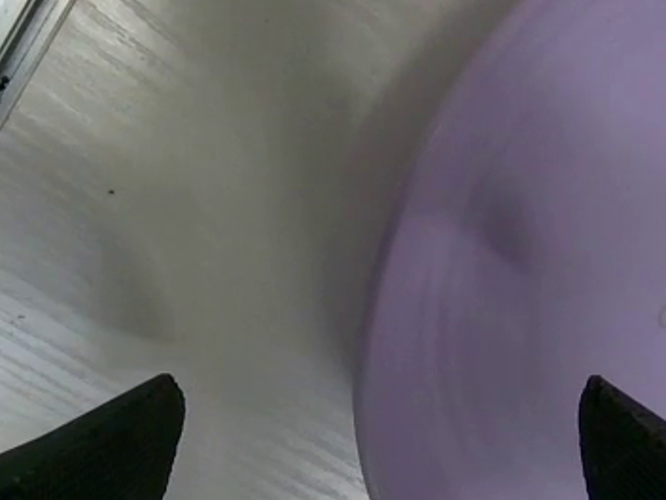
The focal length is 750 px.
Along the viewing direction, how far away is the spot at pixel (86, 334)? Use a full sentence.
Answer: From the viewpoint of this photo, the spot at pixel (86, 334) is 16 cm away.
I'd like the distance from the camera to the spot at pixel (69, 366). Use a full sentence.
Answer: The distance from the camera to the spot at pixel (69, 366) comes out to 16 cm.
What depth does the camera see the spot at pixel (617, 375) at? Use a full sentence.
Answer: Measured from the camera, the spot at pixel (617, 375) is 18 cm away.
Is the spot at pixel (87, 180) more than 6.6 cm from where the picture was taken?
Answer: yep
